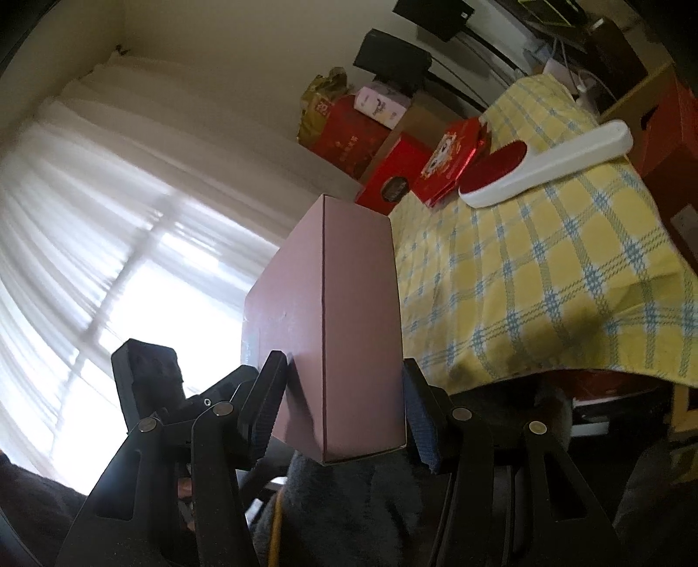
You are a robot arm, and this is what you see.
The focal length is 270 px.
What's the depth to point column 470, row 178 in centimetres? Digits only.
Answer:
23.8
Hey, which is nearer the camera, point column 438, row 107 or point column 407, row 514?
Answer:
point column 407, row 514
Point column 271, row 113 is less than 170 cm from camera, true? (yes/no)
Answer:
Yes
Depth ordering question: point column 394, row 419 in front of point column 255, row 333 relative to the camera? (yes/no)
Answer:
Yes
